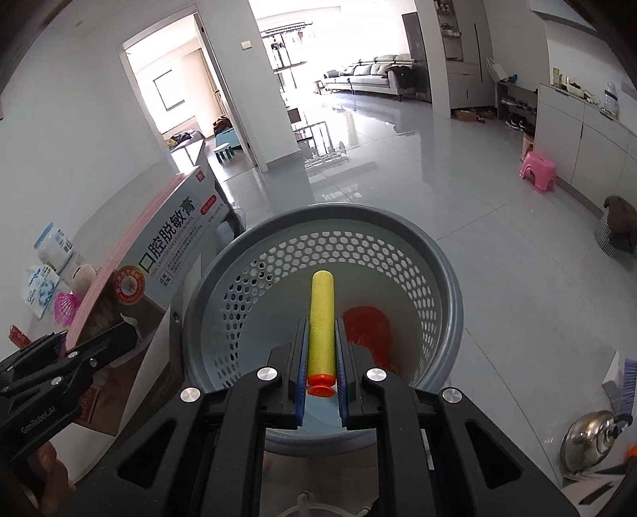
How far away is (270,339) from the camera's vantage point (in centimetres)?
35.3

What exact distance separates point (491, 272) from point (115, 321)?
1.296m

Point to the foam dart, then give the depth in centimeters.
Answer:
(321, 314), 12.3 centimeters

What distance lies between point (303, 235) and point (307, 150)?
250.1 cm

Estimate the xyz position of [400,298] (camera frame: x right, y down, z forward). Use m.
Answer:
(0.105, 0.035, 0.304)

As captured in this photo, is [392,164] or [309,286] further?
[392,164]

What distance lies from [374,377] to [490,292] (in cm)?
113.4

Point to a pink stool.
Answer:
(538, 171)

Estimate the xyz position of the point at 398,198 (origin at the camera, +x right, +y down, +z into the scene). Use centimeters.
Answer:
(52.2, -48.7, 151.2)

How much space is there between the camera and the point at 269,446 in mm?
135

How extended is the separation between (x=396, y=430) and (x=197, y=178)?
0.203 meters

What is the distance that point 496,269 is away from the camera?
0.979m

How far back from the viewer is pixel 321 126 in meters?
3.053

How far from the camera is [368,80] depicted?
3.695 m

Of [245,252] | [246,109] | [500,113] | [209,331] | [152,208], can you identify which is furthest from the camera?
[500,113]

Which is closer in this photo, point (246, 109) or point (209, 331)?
point (209, 331)

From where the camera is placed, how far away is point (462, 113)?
7.572 ft

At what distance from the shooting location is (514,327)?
775 mm

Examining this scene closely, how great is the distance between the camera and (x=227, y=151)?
3042 millimetres
